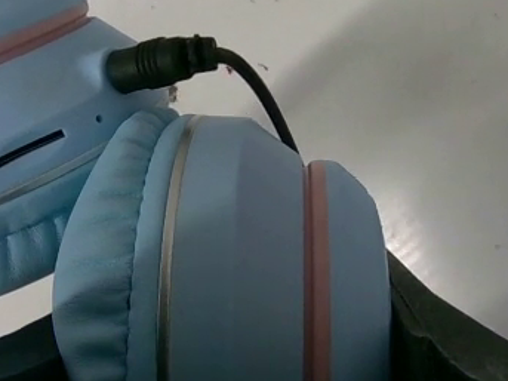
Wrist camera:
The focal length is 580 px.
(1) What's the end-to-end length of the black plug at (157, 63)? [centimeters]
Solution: 2.3 cm
